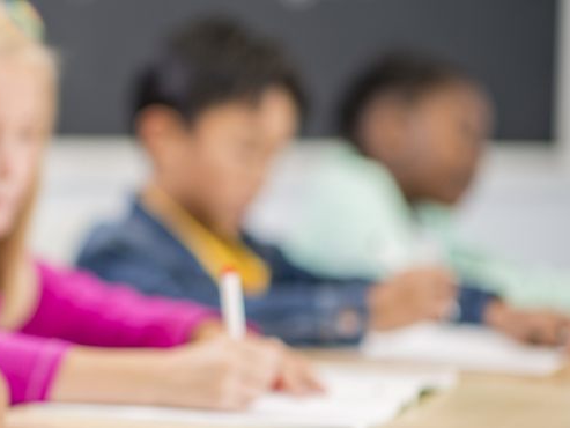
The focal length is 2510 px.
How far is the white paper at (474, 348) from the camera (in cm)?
235.3
